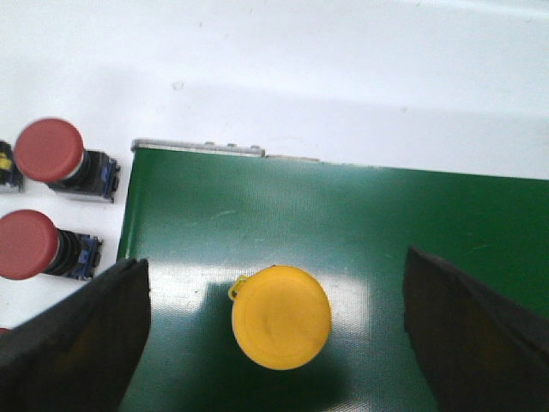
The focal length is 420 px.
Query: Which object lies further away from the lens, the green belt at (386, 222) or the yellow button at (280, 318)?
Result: green belt
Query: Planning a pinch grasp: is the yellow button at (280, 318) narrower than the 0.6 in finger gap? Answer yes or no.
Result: No.
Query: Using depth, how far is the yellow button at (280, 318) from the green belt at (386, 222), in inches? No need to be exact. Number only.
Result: 5
